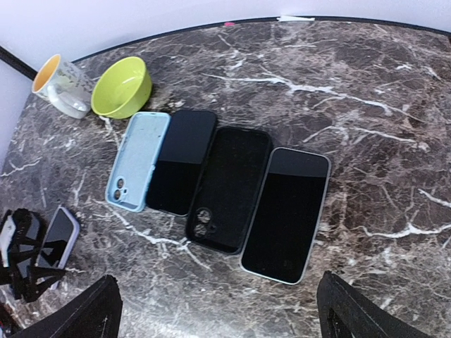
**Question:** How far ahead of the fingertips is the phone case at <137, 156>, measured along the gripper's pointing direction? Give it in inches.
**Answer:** Approximately 10.2 inches.

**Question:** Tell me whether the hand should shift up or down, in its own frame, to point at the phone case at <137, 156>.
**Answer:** Down.

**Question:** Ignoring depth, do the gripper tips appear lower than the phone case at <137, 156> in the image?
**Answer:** Yes.

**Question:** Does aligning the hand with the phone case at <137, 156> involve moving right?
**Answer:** no

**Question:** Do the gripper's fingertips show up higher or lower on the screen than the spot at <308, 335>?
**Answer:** Higher.

